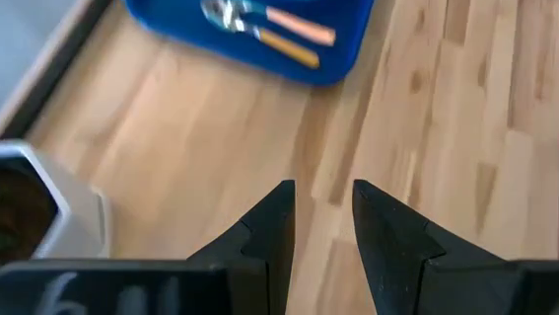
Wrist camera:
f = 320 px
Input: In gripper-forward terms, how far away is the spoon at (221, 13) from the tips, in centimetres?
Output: 41.6 centimetres
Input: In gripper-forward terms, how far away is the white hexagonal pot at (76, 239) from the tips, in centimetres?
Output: 13.7 centimetres
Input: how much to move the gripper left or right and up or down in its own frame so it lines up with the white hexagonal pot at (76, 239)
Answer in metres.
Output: 0.209 metres to the left / 0.124 metres down
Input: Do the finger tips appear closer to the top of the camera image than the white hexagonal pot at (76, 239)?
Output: Yes
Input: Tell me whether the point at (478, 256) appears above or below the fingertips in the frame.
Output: Below
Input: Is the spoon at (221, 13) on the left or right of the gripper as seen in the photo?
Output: Left
